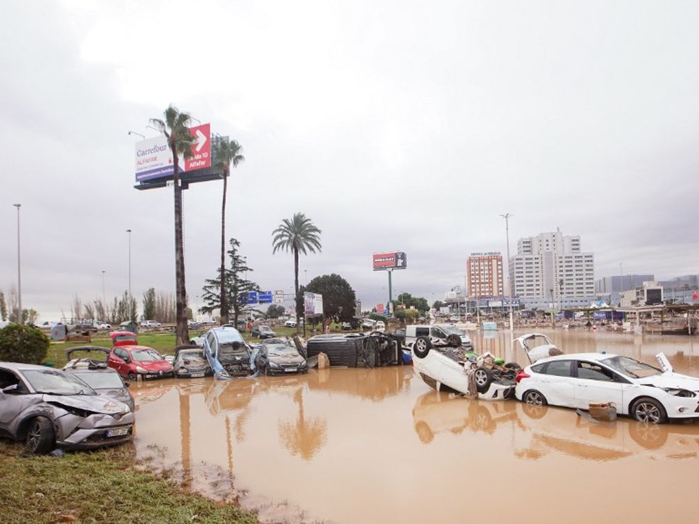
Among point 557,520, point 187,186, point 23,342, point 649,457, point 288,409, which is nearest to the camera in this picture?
point 557,520

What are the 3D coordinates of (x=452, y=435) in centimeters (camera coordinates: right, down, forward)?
(217, 365, 1038)

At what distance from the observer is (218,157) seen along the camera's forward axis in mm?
45945

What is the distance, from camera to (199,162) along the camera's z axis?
46.0 metres

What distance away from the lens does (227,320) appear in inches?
1714

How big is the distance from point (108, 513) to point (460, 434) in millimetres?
6940

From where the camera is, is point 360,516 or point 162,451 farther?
point 162,451

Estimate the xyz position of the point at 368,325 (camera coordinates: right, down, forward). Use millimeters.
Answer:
(2309, 7918, 61032)

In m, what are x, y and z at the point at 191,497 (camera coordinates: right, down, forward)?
(-2.13, 3.17, 6.69)

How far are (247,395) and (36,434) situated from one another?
871 cm

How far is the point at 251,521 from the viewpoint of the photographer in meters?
5.94

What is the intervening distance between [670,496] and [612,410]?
433cm

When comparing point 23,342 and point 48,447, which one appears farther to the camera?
point 23,342

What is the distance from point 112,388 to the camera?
37.8 feet

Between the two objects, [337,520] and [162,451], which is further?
[162,451]

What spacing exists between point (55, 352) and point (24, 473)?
77.6ft

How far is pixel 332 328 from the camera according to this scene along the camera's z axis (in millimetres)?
67916

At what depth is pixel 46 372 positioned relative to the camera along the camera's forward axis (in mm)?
9701

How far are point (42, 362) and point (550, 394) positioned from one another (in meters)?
19.4

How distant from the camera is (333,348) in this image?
25483 mm

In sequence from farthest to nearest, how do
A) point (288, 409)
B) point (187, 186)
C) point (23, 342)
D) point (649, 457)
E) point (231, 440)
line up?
point (187, 186) > point (23, 342) > point (288, 409) > point (231, 440) > point (649, 457)

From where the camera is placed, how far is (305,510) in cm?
656

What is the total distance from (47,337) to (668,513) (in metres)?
21.8
